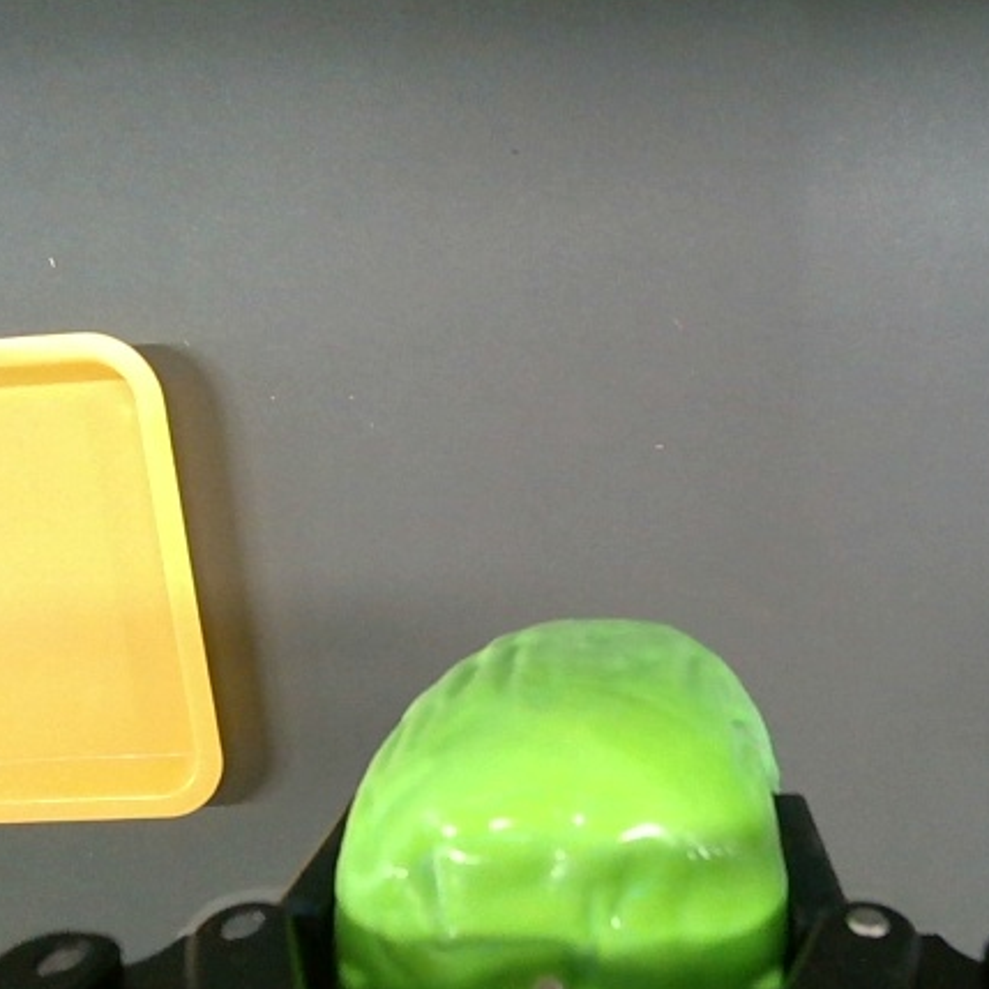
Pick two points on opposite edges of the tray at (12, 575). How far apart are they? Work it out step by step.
True size ≈ 27.0 cm
Opposite edges: (33, 337), (50, 818)
Size in pixels = sqrt((50 - 33)^2 + (818 - 337)^2) = 481 px
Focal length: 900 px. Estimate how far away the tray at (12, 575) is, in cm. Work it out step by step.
Depth = focal length * true size / size in pixels = 900 * 27.0 / 481 = 50.5 cm
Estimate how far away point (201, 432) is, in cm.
48.0
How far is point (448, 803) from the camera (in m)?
0.108
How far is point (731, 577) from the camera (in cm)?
48.1
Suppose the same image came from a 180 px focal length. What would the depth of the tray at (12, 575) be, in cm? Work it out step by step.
Depth = focal length * true size / size in pixels = 180 * 27.0 / 481 = 10.1 cm
